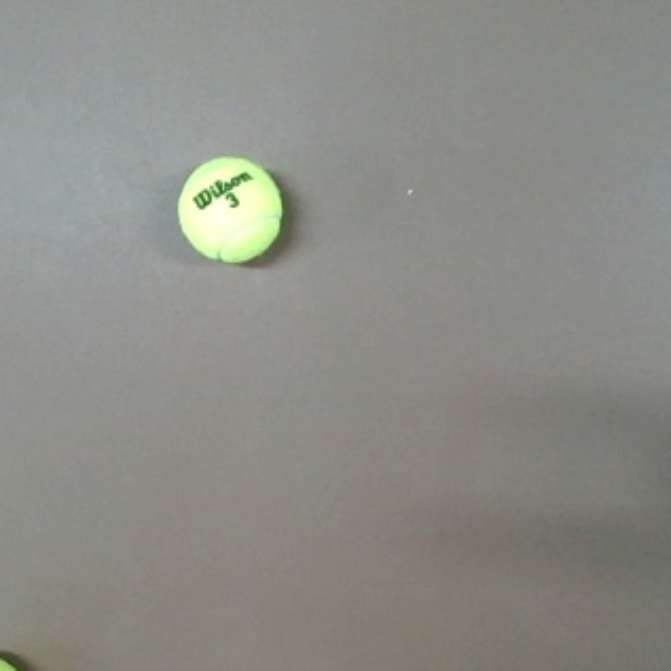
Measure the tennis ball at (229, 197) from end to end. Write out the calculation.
Actual size ≈ 6.6 cm
Endpoints: (229, 157), (229, 261)
Apparent size = 261 - 157 = 104 px
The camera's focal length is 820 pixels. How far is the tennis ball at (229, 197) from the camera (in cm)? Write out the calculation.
Depth = focal length · actual size / apparent size = 820 · 6.6 / 104 = 52.0 cm
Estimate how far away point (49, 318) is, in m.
0.608
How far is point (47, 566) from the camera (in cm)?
64.0
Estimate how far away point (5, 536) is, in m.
0.639
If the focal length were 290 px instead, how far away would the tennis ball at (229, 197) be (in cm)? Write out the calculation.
Depth = focal length · actual size / apparent size = 290 · 6.6 / 104 = 18.4 cm
